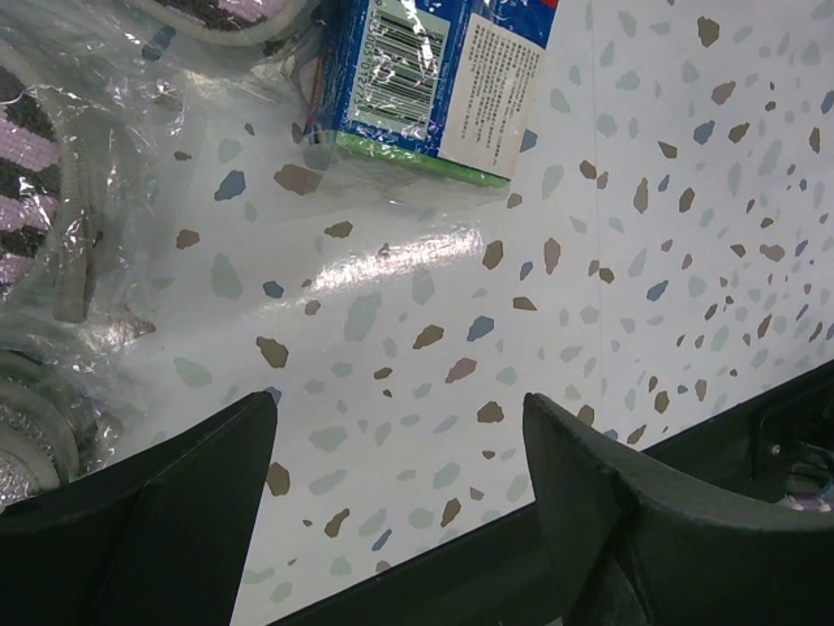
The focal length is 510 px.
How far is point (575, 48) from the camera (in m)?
0.264
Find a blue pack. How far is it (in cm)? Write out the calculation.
Location: (426, 81)
Edges: (325, 47), (534, 96)
Apparent size = √((534 - 325)² + (96 - 47)²) = 215 px
Real size ≈ 8.0 cm
Depth = focal length × real size / apparent size = 510 × 8.0 / 215 = 19.0 cm
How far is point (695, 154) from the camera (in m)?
0.318
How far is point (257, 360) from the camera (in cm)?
24.3
